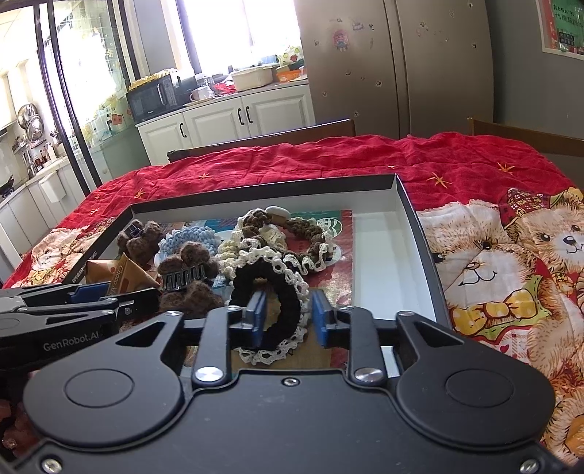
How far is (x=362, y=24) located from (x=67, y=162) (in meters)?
2.573

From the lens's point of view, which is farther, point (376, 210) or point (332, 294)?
point (376, 210)

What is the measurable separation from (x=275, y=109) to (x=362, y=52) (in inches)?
27.64

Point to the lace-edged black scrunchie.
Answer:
(272, 291)

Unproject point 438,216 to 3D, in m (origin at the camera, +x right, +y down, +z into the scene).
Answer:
(0.141, -0.012, 0.232)

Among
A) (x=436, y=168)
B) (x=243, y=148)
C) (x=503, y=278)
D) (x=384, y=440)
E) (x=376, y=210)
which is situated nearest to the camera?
(x=384, y=440)

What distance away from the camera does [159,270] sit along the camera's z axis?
0.618 ft

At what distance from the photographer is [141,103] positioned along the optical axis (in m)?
1.651

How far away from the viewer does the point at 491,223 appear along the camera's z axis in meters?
0.203

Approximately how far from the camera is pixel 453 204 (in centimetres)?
23.7

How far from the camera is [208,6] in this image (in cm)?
153.2

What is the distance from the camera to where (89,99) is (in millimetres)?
1433

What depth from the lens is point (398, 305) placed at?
165mm

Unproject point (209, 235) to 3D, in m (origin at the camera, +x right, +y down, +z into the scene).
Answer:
(-0.075, 0.006, 0.247)

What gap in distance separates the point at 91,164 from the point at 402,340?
2.015 metres

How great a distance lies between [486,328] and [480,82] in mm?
1315

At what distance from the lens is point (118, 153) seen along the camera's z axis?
5.682ft

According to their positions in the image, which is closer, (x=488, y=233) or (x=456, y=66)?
(x=488, y=233)
